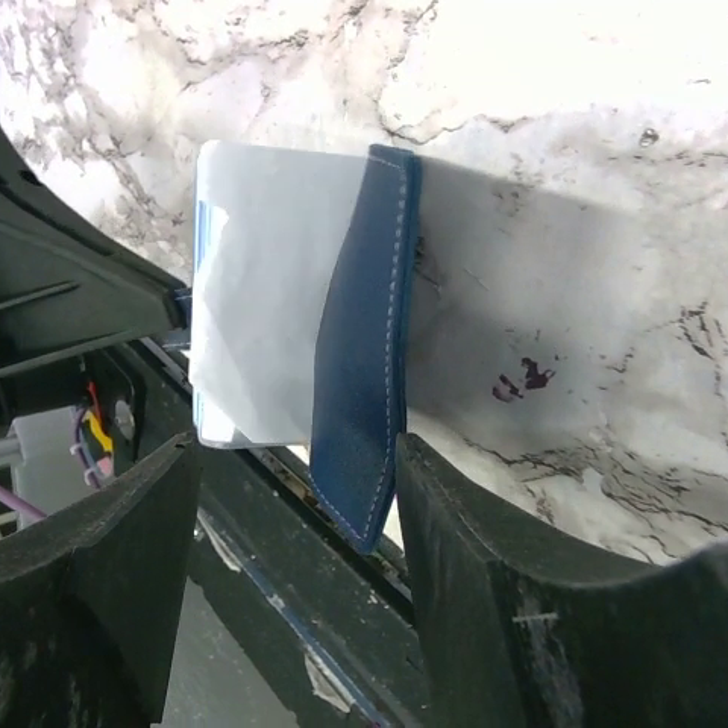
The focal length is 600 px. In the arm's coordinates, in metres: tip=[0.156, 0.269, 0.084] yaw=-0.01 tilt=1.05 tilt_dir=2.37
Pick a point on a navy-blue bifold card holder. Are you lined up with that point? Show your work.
Navy-blue bifold card holder: at (360, 355)
Going straight down, the gripper lands at: (474, 394)
Offset right in the image: about -0.015 m
Offset up in the image: about 0.015 m
Image right, in the arm's axes = (cos(yaw), sin(yaw)) = (cos(-0.01), sin(-0.01)) = (1.000, -0.010)
Image up, in the arm's axes = (-sin(yaw), cos(yaw)) = (0.010, 1.000)
Move = offset right * image right + offset up * image up = -0.015 * (1.000, -0.010) + 0.015 * (0.010, 1.000) = (-0.015, 0.015) m
Goal = tip + move = (0.156, 0.269) + (-0.015, 0.015) = (0.141, 0.284) m
Distance to move = sqrt((-0.015)^2 + 0.015^2) = 0.021 m
Lined up (within 0.02 m)? 0.021 >= 0.02, so no
